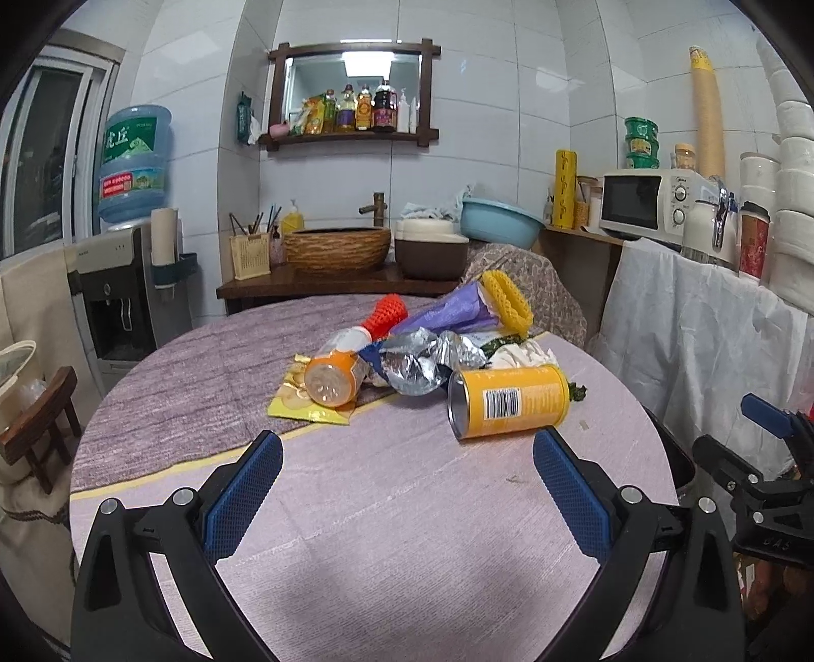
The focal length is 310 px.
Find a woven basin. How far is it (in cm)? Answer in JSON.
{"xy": [336, 250], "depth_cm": 91.3}
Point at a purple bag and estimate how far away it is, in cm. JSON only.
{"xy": [453, 316], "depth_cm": 39.8}
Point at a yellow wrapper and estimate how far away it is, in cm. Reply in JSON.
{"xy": [290, 403], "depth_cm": 32.0}
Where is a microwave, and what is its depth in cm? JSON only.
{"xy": [646, 204], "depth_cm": 72.4}
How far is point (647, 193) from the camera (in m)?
0.703
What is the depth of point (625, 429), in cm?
30.2
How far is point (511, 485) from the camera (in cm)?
24.0
